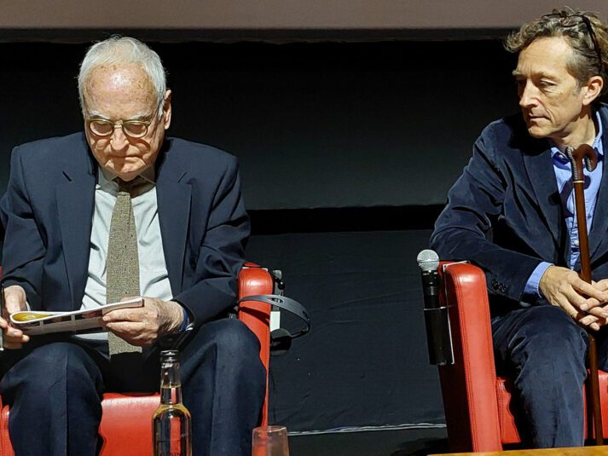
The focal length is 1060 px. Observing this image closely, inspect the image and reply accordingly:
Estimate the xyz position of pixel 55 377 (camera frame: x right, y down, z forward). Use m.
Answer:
(-0.50, 0.30, 2.17)

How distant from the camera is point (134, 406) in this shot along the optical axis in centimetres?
231

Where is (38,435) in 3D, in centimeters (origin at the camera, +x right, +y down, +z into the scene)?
(-54, 42, 216)

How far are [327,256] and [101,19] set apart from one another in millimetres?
1151

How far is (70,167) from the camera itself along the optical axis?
2493mm

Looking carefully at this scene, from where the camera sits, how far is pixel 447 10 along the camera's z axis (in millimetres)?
3211

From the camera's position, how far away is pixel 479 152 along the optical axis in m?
2.78

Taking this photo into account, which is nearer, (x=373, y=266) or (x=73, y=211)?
(x=73, y=211)

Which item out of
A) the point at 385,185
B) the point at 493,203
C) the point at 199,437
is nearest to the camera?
the point at 199,437

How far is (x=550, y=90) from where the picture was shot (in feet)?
8.63

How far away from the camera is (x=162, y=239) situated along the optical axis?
2486 mm

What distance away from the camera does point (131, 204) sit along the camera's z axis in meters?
2.51

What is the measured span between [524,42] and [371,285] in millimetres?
1300

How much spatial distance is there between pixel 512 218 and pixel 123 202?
99cm

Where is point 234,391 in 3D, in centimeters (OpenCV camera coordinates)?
(-14, 34, 222)

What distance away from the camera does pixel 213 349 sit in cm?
224

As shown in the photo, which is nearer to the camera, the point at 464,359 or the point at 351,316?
the point at 464,359

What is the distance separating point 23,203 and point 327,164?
1268 millimetres

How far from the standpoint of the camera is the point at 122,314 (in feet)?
7.17

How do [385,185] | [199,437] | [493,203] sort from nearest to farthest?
1. [199,437]
2. [493,203]
3. [385,185]

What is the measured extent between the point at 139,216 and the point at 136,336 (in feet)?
1.25

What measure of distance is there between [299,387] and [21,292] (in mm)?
1517
